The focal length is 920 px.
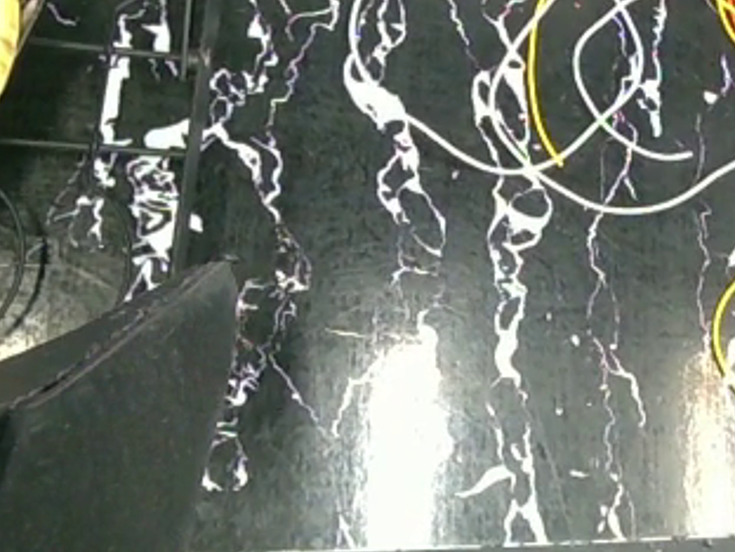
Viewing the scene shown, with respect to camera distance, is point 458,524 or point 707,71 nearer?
point 458,524

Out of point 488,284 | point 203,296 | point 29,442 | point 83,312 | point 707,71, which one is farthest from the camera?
point 707,71

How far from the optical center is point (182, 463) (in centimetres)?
13.1

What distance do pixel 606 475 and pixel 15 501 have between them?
32.6 centimetres

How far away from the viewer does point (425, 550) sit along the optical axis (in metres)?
0.369

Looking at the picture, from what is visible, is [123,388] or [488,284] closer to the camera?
[123,388]

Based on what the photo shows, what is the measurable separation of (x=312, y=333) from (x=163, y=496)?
241 millimetres

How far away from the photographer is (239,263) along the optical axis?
364mm

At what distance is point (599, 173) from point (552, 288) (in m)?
0.056

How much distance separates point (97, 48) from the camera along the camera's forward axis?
35.2 centimetres

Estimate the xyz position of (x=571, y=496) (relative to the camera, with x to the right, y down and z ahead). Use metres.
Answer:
(0.084, 0.090, 0.377)

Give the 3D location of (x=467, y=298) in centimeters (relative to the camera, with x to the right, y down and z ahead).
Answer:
(4.1, 0.9, 37.7)

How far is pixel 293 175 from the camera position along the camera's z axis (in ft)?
1.214

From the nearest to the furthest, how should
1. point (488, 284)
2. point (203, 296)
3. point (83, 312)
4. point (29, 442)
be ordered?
point (29, 442) < point (203, 296) < point (83, 312) < point (488, 284)

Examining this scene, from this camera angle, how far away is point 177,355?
0.127 metres

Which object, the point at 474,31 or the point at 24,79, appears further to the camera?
the point at 474,31

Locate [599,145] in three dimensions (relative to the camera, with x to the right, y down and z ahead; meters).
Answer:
(0.102, -0.057, 0.394)

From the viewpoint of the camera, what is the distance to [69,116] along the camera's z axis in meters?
0.357

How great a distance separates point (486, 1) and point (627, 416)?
18.9 cm

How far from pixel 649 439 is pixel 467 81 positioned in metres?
0.171

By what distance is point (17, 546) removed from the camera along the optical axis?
90 mm

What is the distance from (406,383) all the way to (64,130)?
159 millimetres

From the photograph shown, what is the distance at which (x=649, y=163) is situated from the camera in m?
0.397
